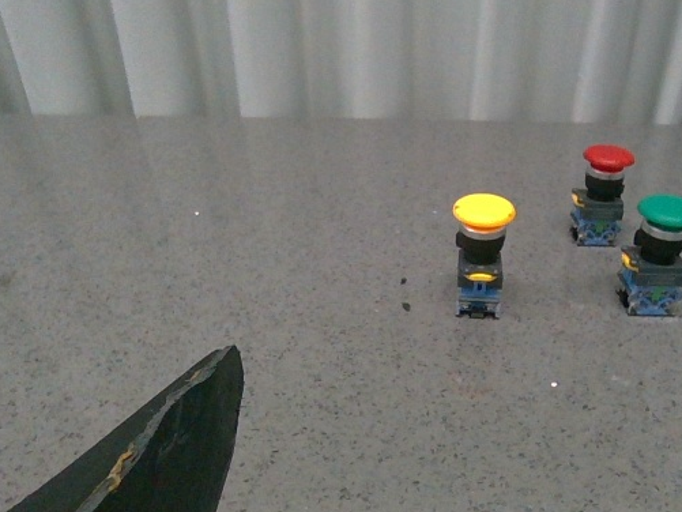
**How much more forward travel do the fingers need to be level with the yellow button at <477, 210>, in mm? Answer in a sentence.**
For the fingertips to be even with the yellow button at <477, 210>, the arm must advance 218 millimetres.

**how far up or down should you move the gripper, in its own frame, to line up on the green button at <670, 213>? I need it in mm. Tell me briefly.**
It's 80 millimetres down.

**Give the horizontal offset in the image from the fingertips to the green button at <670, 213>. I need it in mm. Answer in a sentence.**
The left-right offset of the green button at <670, 213> with respect to the end effector is 152 millimetres right.

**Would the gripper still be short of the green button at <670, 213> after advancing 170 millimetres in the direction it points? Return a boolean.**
True

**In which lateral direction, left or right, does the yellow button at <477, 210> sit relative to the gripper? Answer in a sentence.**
Relative to the gripper, the yellow button at <477, 210> is on the right.

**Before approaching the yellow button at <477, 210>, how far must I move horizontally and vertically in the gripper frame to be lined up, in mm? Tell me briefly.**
Move the gripper 33 millimetres right and 77 millimetres down.

